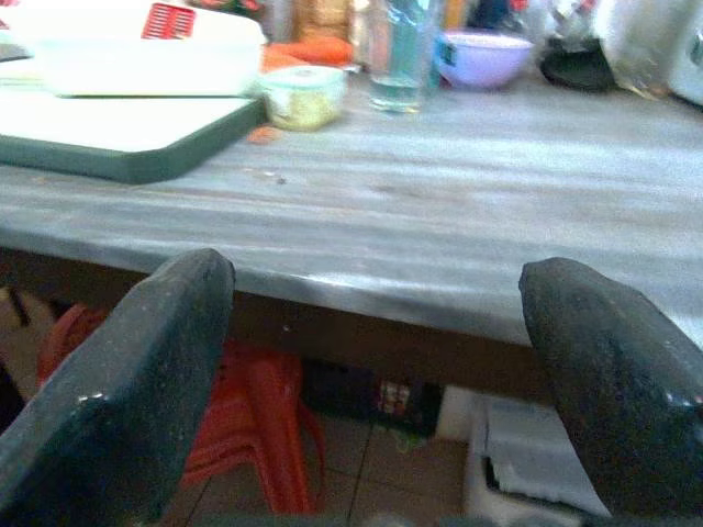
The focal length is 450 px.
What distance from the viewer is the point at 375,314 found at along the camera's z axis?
0.207m

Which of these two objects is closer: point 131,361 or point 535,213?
point 131,361

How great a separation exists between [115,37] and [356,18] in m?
0.408

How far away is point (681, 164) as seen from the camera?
0.361m

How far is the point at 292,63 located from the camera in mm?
574

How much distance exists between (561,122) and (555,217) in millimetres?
252

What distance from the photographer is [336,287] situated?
206 mm

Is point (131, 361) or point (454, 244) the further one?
point (454, 244)

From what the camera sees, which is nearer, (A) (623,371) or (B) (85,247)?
(A) (623,371)

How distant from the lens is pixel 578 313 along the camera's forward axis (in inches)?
3.15

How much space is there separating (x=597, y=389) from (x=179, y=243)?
20.8cm

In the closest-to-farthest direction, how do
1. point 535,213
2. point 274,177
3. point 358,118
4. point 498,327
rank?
point 498,327 → point 535,213 → point 274,177 → point 358,118

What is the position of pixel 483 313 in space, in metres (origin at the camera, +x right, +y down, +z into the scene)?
(0.058, 0.024, 0.193)

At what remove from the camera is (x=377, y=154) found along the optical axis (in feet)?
1.184

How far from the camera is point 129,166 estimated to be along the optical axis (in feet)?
0.949

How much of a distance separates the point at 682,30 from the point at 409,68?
42.8 centimetres

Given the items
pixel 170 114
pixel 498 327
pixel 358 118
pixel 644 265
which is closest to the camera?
pixel 498 327

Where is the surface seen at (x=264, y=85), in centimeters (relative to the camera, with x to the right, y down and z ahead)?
(-7.8, -15.8, 40.5)

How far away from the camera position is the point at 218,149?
0.357 meters

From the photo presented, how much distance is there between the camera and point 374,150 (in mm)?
369

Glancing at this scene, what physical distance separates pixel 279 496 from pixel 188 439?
596 millimetres

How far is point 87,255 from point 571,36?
0.699 metres

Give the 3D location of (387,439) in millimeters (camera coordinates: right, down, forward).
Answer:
(77, 383, 939)
